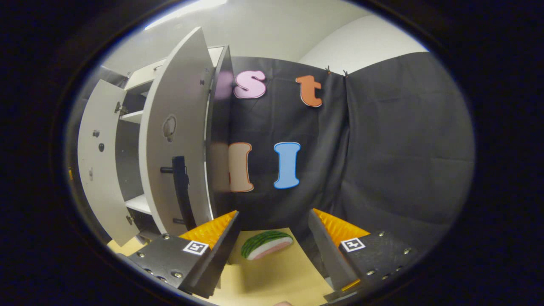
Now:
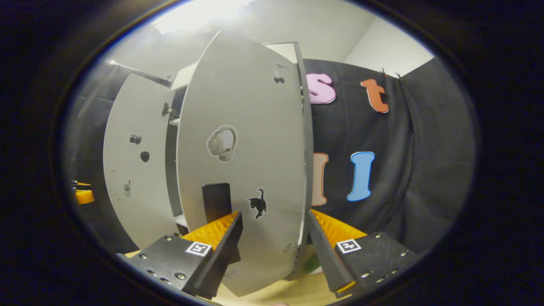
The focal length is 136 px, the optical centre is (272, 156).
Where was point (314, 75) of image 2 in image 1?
[249, 72]
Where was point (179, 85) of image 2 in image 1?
[132, 85]
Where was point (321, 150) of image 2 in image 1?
[244, 139]
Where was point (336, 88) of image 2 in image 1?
[268, 84]
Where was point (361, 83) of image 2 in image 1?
[296, 79]
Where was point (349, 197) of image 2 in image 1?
[276, 184]
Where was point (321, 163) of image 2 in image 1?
[245, 152]
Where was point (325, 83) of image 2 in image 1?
[258, 79]
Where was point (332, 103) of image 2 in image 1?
[260, 98]
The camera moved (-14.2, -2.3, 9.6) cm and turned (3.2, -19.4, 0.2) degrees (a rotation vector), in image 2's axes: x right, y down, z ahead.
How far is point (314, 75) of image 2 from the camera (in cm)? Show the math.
Same point in image 1: (249, 72)
Lens distortion: too large to triangulate
Depth ≈ 63.6 cm
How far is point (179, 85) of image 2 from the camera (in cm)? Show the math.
Same point in image 1: (132, 85)
Lens distortion: too large to triangulate
Depth ≈ 38.7 cm
